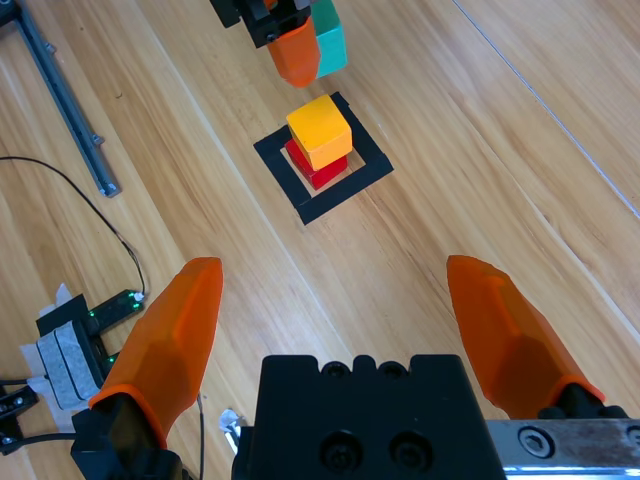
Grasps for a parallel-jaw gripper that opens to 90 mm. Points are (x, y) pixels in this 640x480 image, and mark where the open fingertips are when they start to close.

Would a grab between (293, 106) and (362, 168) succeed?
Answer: Yes

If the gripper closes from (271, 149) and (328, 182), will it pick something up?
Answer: No

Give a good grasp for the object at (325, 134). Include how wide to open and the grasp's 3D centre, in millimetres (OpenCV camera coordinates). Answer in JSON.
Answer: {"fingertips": [[291, 159], [353, 123]], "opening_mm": 62, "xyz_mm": [2, -92, 337]}

